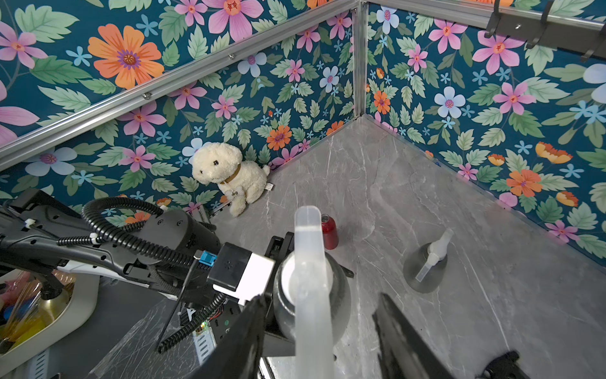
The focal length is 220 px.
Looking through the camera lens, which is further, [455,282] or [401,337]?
[455,282]

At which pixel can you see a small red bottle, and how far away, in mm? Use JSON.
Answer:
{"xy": [330, 231], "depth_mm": 543}

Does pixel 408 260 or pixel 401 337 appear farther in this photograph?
pixel 408 260

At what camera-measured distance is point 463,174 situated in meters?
0.652

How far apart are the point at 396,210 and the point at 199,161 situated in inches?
23.57

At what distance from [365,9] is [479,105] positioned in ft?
1.403

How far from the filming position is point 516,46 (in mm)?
407

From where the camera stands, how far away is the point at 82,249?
317mm

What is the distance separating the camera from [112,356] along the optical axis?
1.874 feet

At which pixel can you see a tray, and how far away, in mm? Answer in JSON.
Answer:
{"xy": [85, 302], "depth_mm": 622}

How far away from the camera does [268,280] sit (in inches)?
7.29

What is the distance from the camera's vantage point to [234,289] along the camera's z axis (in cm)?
18.1

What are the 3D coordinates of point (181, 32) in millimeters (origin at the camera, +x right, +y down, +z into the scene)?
(-268, -323, 485)

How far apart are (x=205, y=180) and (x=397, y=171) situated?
61.3 cm

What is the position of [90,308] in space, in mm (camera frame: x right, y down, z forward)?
(-583, 304, 635)

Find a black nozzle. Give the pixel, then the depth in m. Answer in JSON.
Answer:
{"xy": [506, 364], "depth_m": 0.402}

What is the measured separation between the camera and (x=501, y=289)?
0.477 m

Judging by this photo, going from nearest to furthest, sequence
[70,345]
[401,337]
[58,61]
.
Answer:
[401,337] < [58,61] < [70,345]

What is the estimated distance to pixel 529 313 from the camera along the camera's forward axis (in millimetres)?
443

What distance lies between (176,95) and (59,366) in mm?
692
